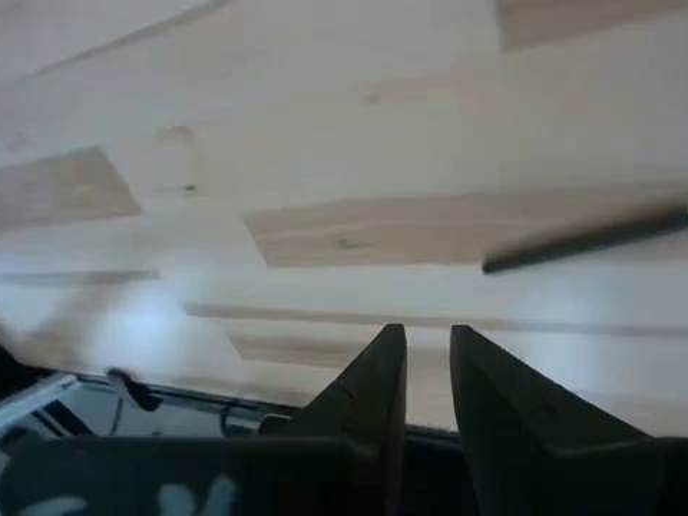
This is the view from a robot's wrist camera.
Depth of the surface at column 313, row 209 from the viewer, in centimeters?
23.3 cm from the camera.
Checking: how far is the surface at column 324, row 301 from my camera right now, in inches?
Looks like 10.8 in.
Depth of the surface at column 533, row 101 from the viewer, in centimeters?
Roughly 15.6 cm from the viewpoint.
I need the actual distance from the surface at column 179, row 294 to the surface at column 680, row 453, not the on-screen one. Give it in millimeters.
Close to 336 mm.
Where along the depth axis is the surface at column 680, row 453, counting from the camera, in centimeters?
Somewhere near 3.3 cm.
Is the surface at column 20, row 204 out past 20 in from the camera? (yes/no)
No
